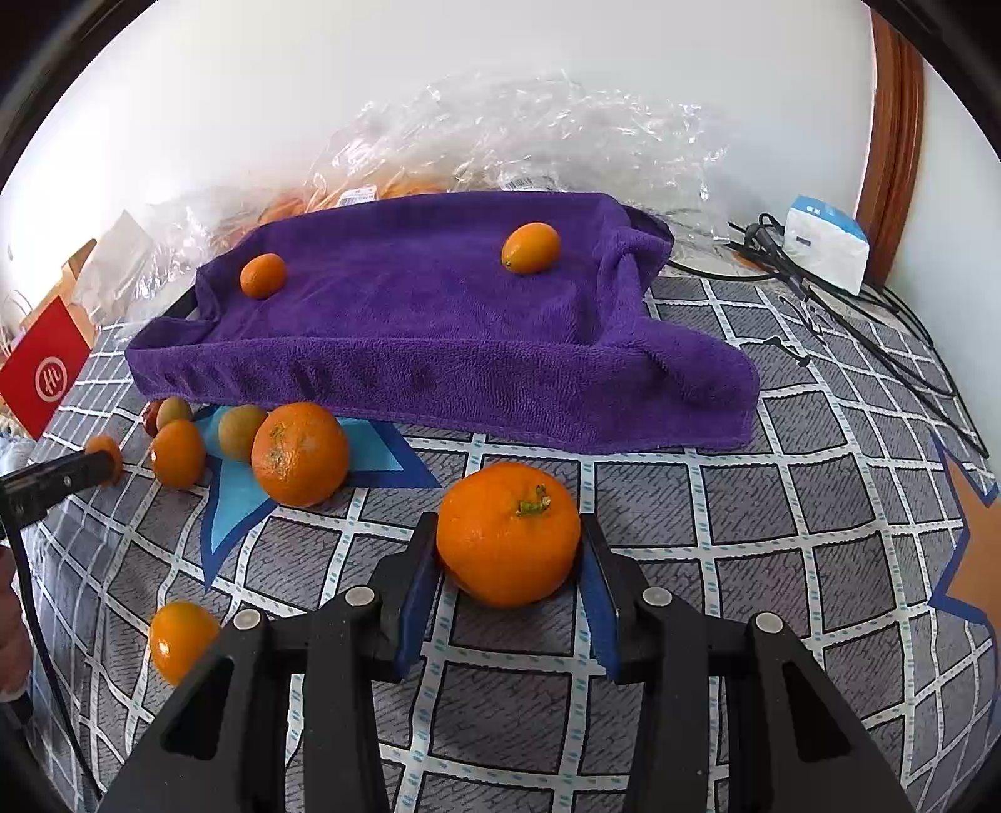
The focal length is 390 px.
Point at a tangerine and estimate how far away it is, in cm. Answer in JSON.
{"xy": [508, 523], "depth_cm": 9.5}
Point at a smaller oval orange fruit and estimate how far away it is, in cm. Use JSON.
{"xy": [262, 277], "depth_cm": 22.9}
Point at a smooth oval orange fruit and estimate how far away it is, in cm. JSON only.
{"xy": [300, 444], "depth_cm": 12.2}
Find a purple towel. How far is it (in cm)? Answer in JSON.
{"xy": [398, 314], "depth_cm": 20.7}
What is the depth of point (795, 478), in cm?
12.5
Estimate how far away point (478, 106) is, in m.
0.301
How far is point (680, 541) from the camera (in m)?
0.117
